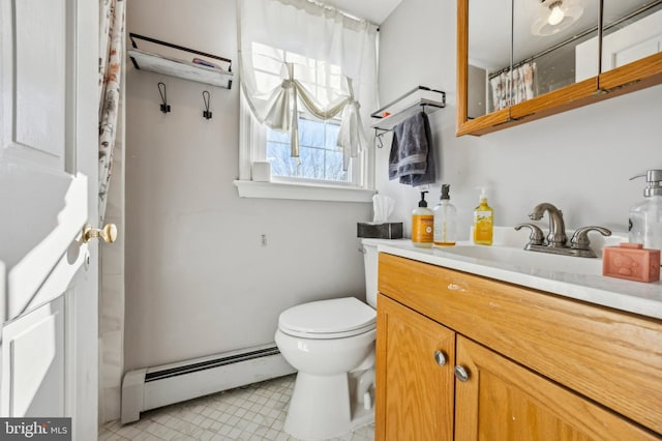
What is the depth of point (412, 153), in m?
1.29
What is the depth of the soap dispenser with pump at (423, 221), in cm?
86.5
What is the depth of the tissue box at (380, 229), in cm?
146.3
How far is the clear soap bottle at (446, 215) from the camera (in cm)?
97.8
